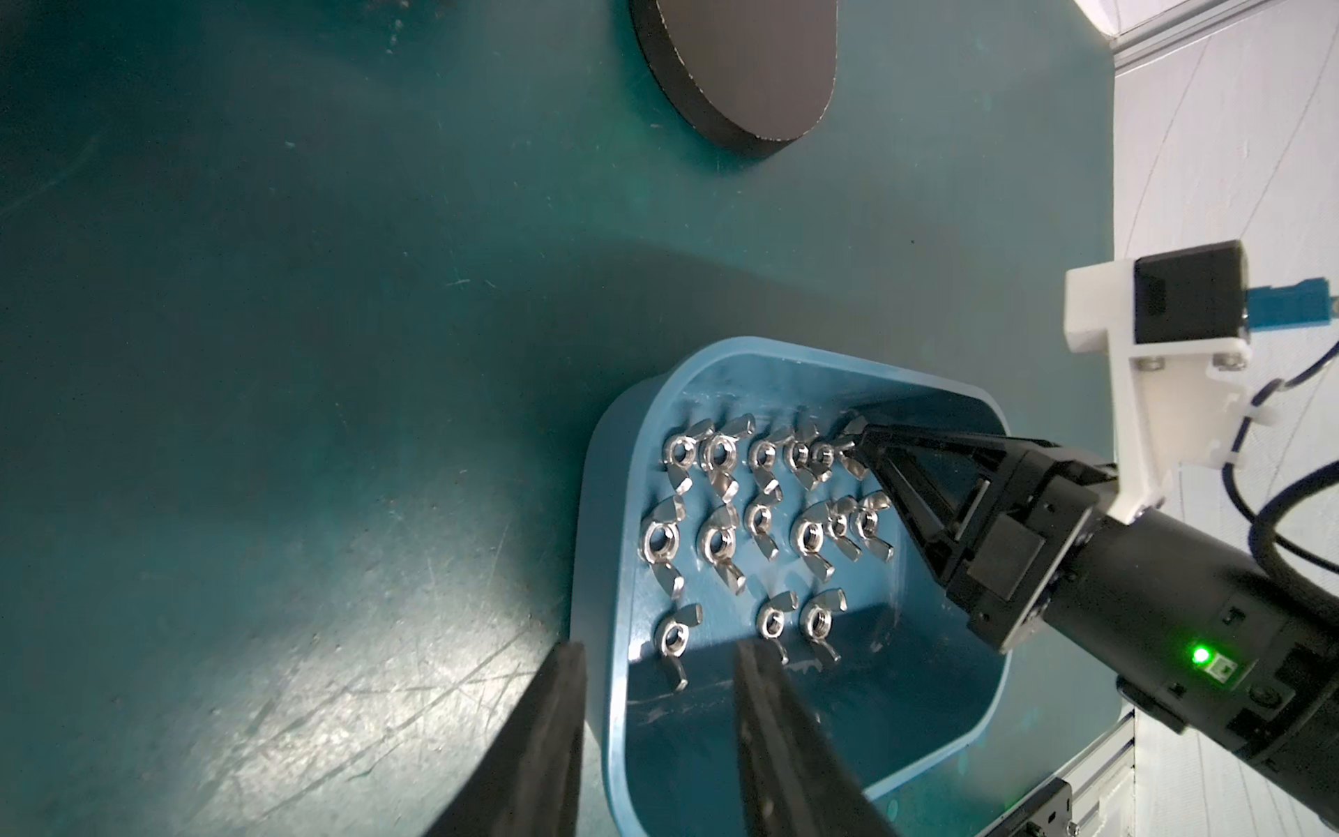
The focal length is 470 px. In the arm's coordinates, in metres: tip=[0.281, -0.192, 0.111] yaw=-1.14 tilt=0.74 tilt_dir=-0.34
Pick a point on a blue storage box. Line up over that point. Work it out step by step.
Blue storage box: at (904, 702)
Where the gripper would land: (526, 557)
Offset right in the picture ≈ 0.186 m
Offset up in the picture ≈ -0.088 m
Picture right, in the arm's axes = (cos(yaw), sin(yaw)) = (cos(-1.14), sin(-1.14)) = (0.418, -0.909)
Picture up, in the arm's axes = (-sin(yaw), cos(yaw)) = (0.909, 0.418)
Move = offset right × picture right + offset up × picture up = 0.186 × (0.418, -0.909) + (-0.088) × (0.909, 0.418) = (-0.002, -0.206) m
New position = tip + move = (0.281, -0.192) + (-0.002, -0.206) = (0.279, -0.398) m
Length of the move = √((-0.002)² + (-0.206)²) = 0.206 m
Lined up before the move (within 0.02 m)? 0.206 ≥ 0.02, so no
